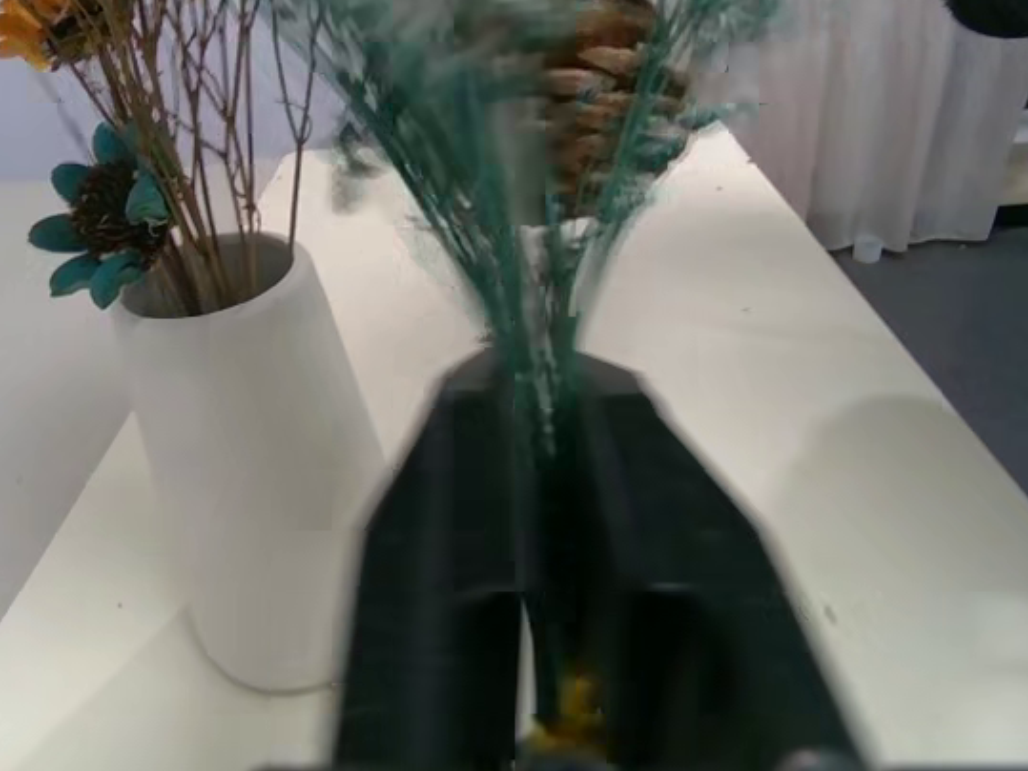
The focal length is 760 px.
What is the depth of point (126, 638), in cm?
27.6
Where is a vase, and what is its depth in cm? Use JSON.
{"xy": [256, 426], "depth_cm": 20.7}
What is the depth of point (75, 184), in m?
0.18
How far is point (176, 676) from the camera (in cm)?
26.0
